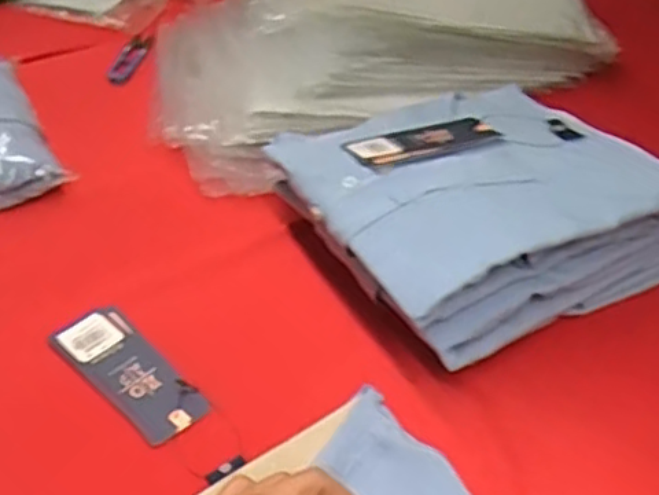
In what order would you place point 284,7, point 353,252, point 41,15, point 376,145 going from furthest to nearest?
1. point 41,15
2. point 284,7
3. point 376,145
4. point 353,252

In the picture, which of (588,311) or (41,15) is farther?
(41,15)

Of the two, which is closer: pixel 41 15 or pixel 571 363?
pixel 571 363

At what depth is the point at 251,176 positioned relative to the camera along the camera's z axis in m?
0.681

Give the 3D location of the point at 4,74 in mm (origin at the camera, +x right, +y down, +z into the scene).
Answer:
(-308, -164, 746)

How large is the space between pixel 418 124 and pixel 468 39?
0.203 m

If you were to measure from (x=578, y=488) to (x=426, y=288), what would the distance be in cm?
15.9

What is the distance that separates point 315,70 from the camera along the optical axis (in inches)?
30.79

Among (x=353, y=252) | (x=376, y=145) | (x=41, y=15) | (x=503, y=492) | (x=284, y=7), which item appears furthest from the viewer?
(x=41, y=15)

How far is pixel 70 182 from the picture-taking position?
659mm

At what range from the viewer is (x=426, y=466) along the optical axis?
485mm

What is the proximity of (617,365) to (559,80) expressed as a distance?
369 millimetres

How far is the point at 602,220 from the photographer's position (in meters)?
0.546

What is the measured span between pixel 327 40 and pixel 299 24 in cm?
3.3

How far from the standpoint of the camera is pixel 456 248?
20.20 inches

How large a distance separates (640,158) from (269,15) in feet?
1.275

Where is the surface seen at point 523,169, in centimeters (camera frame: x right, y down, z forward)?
(14.2, -5.7, 57.4)

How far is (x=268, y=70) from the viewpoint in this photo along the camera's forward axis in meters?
0.773

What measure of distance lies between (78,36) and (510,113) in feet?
1.578

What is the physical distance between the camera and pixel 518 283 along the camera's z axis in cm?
53.6

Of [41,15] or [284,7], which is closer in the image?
[284,7]

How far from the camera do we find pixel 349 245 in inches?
21.19

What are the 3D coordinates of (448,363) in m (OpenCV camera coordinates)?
(0.078, 0.076, 0.517)
